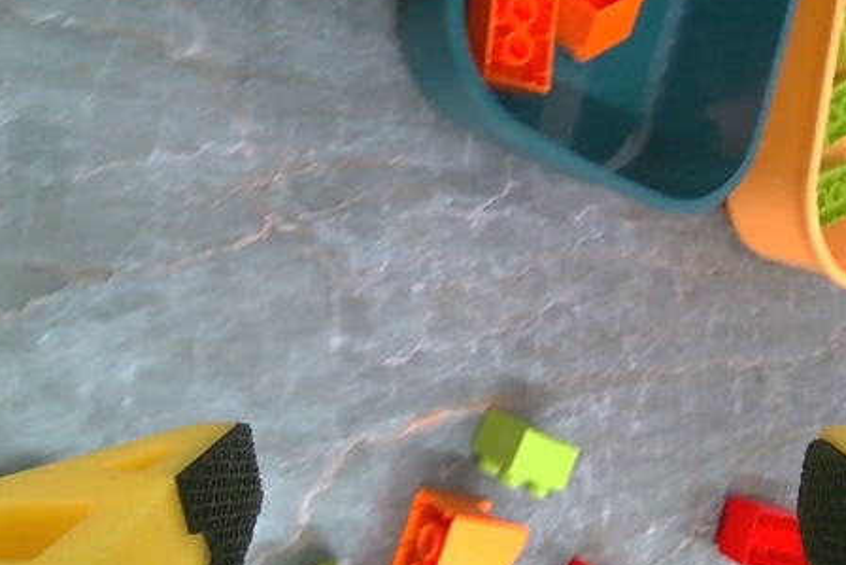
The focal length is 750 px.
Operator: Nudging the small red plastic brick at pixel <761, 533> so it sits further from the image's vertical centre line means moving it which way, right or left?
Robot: right
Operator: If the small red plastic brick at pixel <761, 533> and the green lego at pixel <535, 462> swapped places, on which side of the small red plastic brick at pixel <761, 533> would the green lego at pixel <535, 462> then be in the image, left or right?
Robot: right
